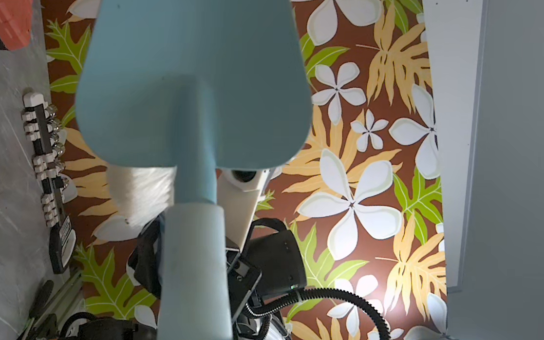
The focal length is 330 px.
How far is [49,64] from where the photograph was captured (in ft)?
2.210

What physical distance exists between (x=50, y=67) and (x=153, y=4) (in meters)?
0.761

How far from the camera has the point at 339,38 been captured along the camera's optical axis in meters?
0.899

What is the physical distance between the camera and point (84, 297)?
701mm

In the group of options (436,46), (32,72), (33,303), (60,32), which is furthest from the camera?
(436,46)

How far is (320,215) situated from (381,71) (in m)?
0.380

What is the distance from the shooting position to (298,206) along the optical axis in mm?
862

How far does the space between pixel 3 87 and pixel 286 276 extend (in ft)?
1.555

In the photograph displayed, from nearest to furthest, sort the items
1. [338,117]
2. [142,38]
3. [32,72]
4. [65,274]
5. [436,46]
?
[142,38] → [32,72] → [65,274] → [338,117] → [436,46]

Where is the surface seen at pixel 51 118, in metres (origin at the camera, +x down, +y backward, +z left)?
(-0.096, -0.560, 0.427)

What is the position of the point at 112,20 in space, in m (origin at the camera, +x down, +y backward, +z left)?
(-0.048, -0.103, 0.054)

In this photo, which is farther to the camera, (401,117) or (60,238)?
(401,117)

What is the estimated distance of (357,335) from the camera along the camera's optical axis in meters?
0.918

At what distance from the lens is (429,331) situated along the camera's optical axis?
991 millimetres

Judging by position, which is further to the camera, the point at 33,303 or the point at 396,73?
the point at 396,73

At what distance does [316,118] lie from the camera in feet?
2.876

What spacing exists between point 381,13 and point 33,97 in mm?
848

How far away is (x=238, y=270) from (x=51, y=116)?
52.4cm

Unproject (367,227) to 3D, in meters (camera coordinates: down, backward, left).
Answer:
(0.140, -0.922, -0.231)

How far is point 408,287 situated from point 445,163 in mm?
457

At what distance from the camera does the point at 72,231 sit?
24.92 inches

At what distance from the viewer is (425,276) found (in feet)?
3.215

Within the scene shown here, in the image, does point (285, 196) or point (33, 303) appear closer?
point (33, 303)
